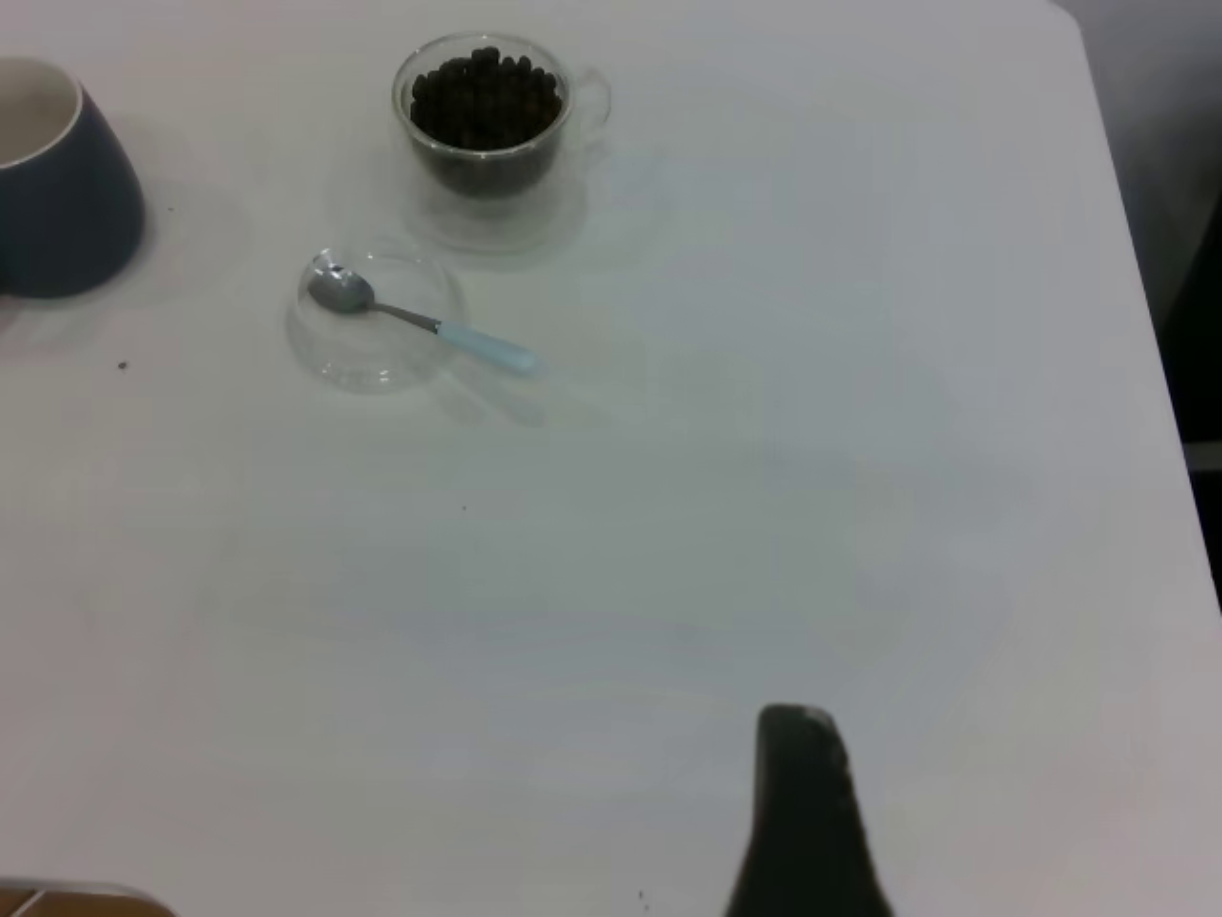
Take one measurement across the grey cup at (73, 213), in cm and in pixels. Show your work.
Physical size ≈ 10.1 cm
Edges: (73, 77), (73, 295)
Size in the image = 295 − 77 = 218 px
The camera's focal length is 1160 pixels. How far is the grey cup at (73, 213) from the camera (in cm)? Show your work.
Depth = focal length × physical size ÷ size in the image = 1160 × 10.1 ÷ 218 = 53.7 cm
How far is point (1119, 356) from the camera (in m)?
0.579
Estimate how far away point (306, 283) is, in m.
0.592
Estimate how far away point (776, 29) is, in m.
0.703
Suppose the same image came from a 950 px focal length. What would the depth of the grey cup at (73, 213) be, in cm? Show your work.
Depth = focal length × physical size ÷ size in the image = 950 × 10.1 ÷ 218 = 44.0 cm
